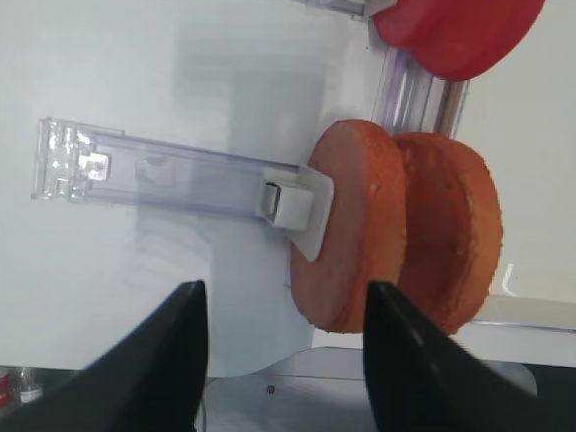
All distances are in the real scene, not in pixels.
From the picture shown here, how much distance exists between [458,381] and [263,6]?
208 millimetres

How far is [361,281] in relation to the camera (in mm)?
174

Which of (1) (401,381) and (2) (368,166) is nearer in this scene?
(1) (401,381)

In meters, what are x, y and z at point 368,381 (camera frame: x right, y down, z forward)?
(0.019, 0.038, 0.116)

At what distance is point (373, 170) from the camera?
0.175 metres

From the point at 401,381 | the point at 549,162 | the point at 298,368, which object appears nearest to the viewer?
the point at 401,381

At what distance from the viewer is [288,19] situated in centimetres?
24.0

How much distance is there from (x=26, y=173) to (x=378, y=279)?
0.172 m

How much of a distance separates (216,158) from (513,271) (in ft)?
0.652

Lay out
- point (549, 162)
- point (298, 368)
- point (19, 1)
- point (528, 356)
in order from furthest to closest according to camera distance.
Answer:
point (298, 368) > point (528, 356) > point (549, 162) > point (19, 1)

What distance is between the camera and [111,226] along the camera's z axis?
0.807 feet

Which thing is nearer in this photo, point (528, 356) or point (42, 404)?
point (42, 404)

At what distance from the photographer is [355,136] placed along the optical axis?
0.191 meters

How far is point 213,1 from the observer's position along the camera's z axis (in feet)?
0.754

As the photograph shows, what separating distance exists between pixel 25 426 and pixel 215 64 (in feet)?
0.664

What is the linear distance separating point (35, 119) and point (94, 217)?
0.177ft

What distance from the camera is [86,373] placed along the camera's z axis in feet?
0.256

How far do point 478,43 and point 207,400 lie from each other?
45.1cm

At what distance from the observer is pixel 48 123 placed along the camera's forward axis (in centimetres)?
22.6

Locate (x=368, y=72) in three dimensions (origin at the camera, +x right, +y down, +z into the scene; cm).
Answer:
(4.3, -7.7, 25.6)

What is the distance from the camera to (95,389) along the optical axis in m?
0.073

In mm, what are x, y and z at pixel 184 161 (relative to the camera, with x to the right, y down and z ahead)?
(-53, -28, 245)

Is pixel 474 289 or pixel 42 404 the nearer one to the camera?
pixel 42 404
